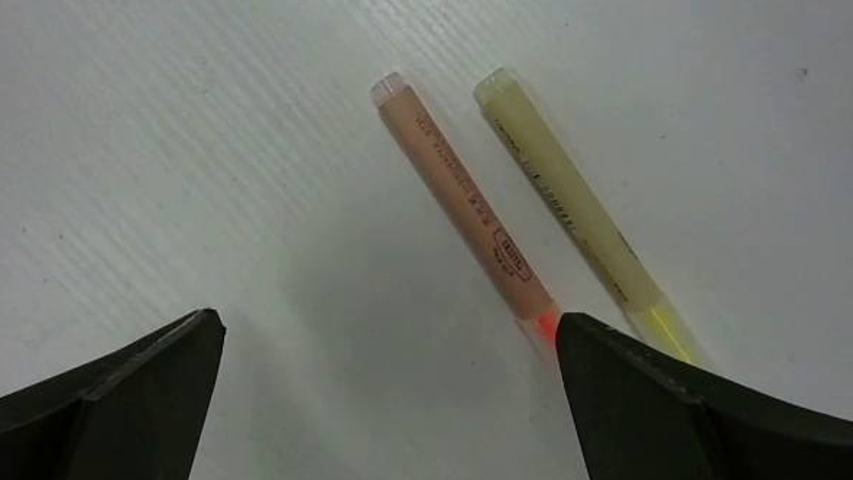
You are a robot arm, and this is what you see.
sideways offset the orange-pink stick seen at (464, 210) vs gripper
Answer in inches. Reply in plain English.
The side-to-side move that centers the gripper on the orange-pink stick seen at (464, 210) is 0.9 in right.
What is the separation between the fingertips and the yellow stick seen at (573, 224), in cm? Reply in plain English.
The distance separating the yellow stick seen at (573, 224) from the fingertips is 6.3 cm.
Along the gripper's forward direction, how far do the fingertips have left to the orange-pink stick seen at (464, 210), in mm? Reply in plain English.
The remaining forward travel before the fingers are even with the orange-pink stick seen at (464, 210) is 36 mm.
